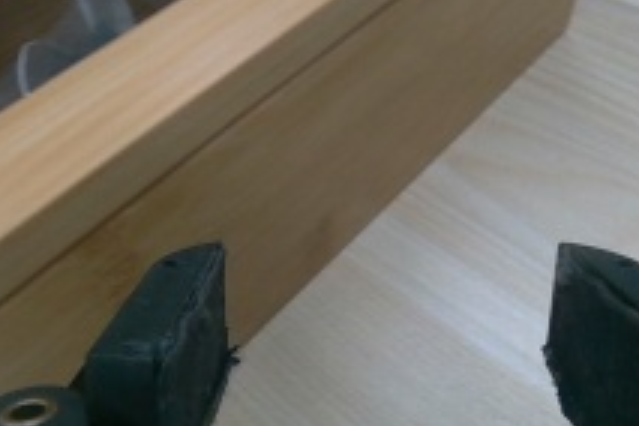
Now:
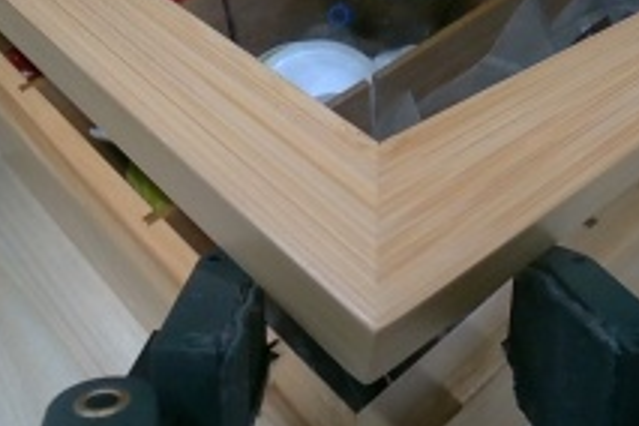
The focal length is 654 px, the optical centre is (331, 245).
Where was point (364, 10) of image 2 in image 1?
out of view
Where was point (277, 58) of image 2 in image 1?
out of view
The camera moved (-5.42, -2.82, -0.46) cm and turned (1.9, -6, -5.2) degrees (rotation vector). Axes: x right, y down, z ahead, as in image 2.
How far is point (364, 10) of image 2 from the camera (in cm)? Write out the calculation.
Match in image 1: out of view, so can't triangulate
Depth by eye ≈ 21.2 cm
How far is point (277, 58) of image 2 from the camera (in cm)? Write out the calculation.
Match in image 1: out of view, so can't triangulate
Depth by eye ≈ 20.8 cm
